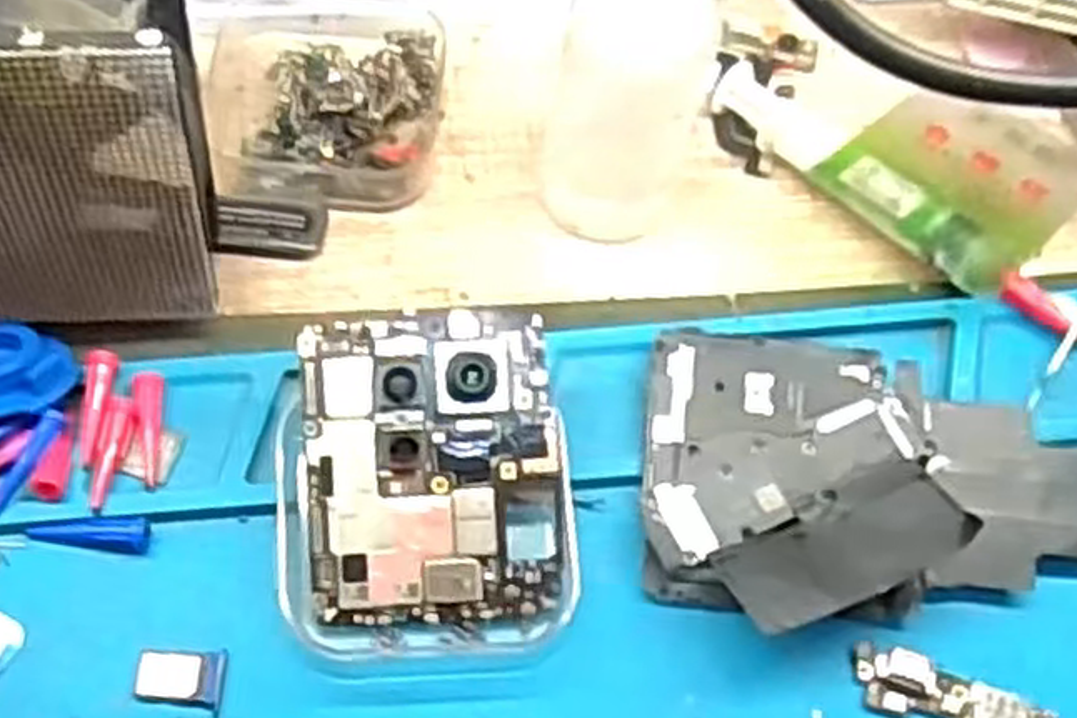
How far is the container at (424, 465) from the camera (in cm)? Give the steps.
Edges: (424, 313), (424, 660)
True size ≈ 7.5 cm
Apparent size = 660 - 313 = 347 px
Focal length ≈ 1170 px
Distance from the camera = focal length * true size / apparent size = 1170 * 7.5 / 347 = 25.3 cm
